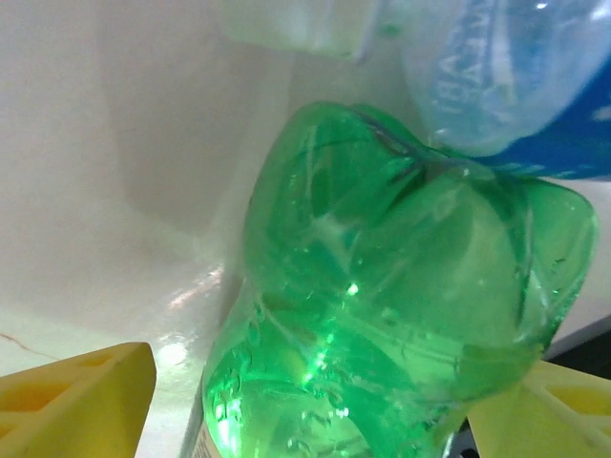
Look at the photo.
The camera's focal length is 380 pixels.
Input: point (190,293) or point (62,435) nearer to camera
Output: Point (190,293) and point (62,435) differ in depth, and the closer of them is point (62,435).
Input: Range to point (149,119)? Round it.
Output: The depth of point (149,119) is 9 cm.
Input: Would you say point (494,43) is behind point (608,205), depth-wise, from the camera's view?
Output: Nope.
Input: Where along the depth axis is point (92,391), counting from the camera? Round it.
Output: Seen from the camera, point (92,391) lies at a depth of 7 cm.
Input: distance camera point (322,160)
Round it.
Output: Relative to the camera, point (322,160) sits at a depth of 9 cm.
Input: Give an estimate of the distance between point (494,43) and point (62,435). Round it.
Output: Between point (494,43) and point (62,435), the distance is 12 cm.
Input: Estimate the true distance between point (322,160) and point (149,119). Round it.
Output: The vector from point (322,160) to point (149,119) has a length of 4 cm.
